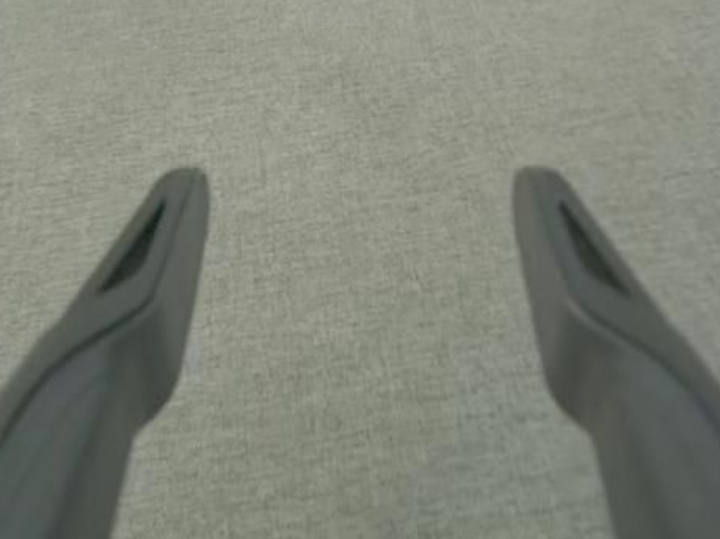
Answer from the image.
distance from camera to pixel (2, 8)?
0.356 m
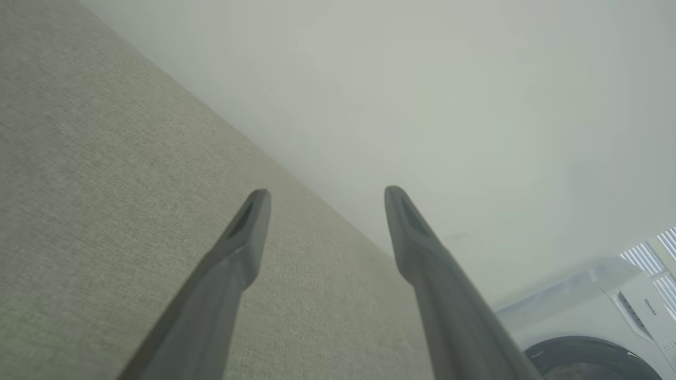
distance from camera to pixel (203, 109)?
0.385 m
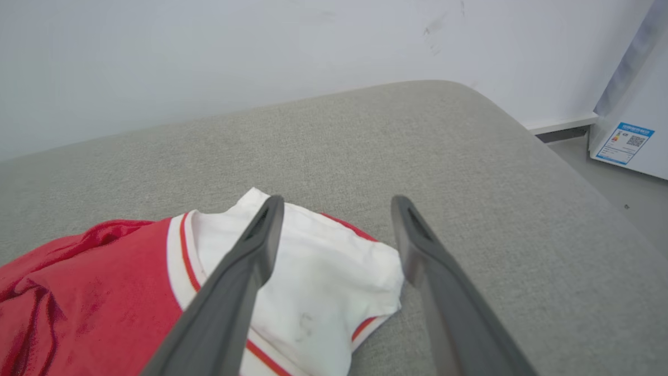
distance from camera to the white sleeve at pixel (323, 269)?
0.154 m
